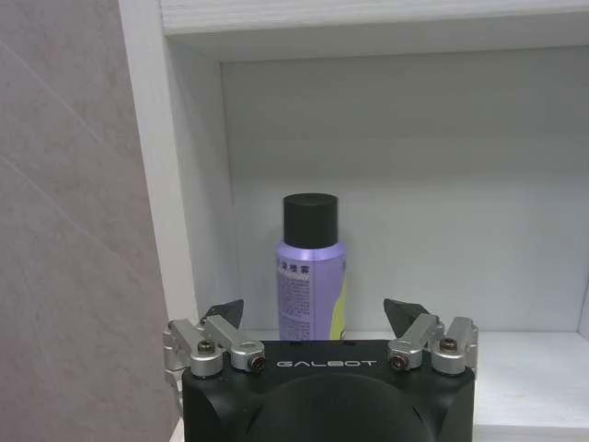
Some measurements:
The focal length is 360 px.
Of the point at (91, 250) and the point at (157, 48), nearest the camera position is the point at (157, 48).
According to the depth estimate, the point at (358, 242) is two hundred sixty-one millimetres from the camera.
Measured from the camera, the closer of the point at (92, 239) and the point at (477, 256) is the point at (477, 256).
